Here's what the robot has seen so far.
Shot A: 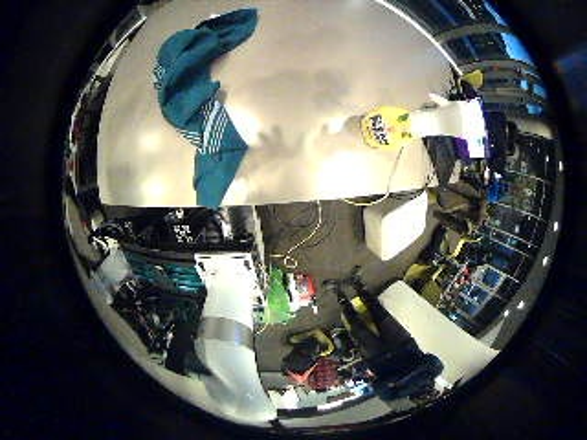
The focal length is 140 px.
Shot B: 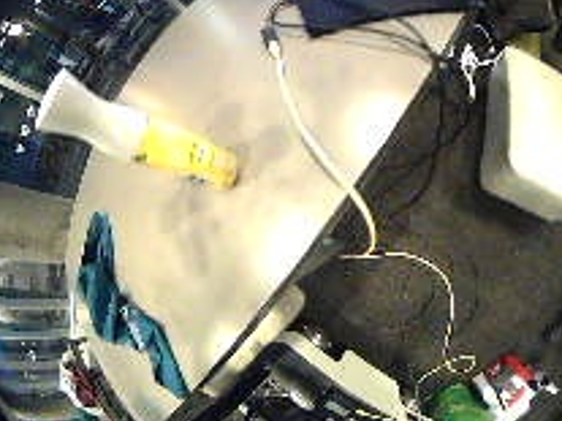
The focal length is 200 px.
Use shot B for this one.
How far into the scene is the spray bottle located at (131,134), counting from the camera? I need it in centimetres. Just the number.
16.2
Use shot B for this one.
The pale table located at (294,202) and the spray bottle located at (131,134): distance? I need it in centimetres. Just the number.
19.5
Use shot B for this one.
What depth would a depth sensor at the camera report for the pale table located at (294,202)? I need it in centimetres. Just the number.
25.7
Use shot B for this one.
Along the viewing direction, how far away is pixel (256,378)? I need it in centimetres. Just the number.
57.6
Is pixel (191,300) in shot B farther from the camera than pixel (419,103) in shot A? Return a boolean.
False
